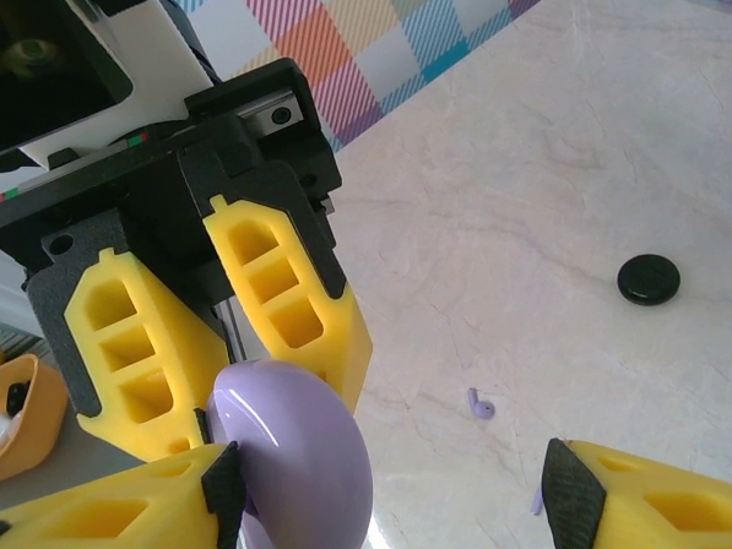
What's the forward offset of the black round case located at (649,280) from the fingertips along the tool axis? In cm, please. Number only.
31.0
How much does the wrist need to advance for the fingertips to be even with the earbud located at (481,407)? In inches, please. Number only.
10.9
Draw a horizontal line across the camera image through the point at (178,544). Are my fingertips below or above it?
above
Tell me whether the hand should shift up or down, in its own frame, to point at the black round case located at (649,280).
down
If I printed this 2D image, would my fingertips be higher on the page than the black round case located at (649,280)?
no
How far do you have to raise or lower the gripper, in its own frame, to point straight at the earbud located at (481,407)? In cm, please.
21.9 down
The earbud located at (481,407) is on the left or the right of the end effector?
right
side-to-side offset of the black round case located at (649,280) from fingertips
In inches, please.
8.9 to the right
